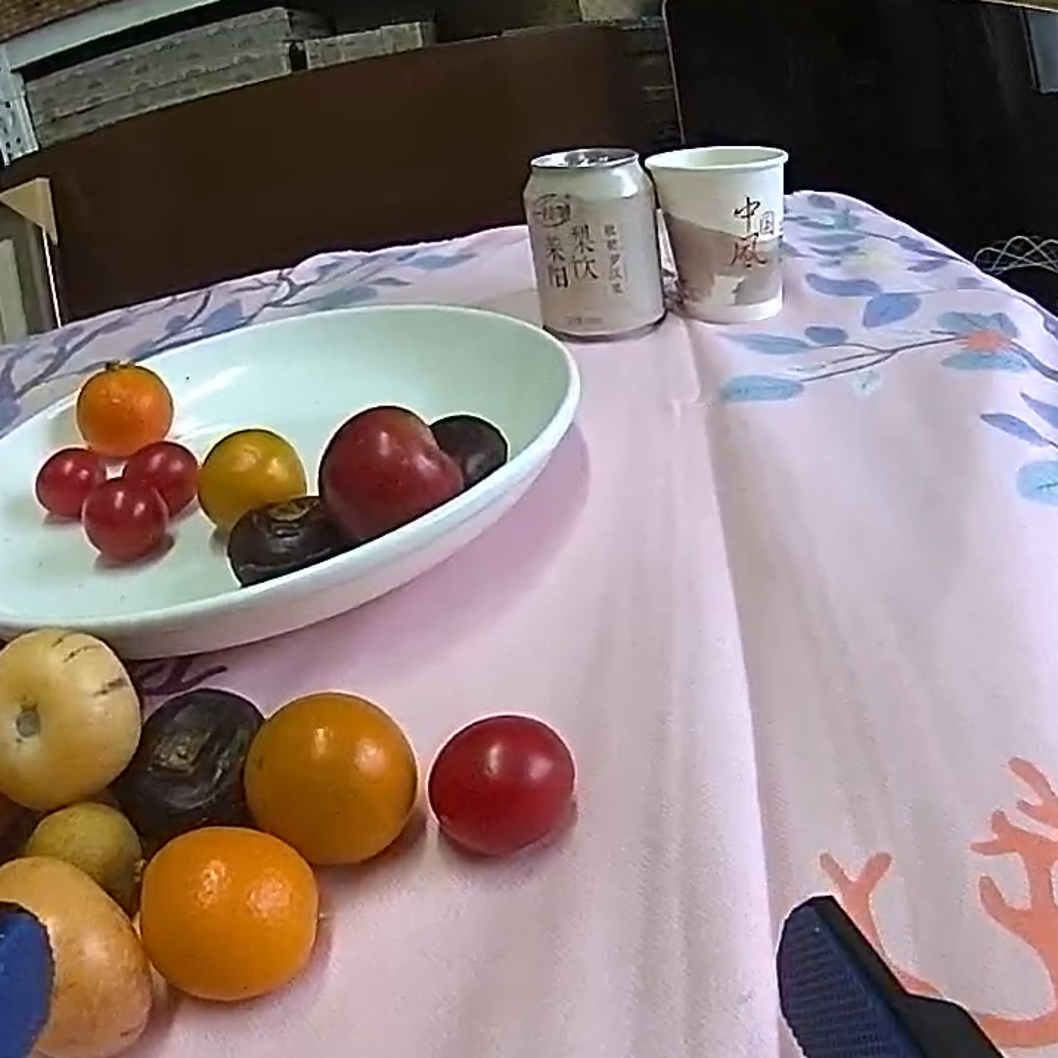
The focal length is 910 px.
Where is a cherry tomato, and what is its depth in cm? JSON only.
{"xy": [506, 776], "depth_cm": 18.7}
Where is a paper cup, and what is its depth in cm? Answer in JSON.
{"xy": [720, 196], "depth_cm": 37.7}
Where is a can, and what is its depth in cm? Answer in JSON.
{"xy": [589, 202], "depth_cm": 38.5}
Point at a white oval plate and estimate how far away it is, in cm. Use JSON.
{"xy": [8, 570], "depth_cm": 32.6}
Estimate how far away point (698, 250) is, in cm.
40.2
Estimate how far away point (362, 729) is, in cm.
19.2
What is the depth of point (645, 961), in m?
0.167
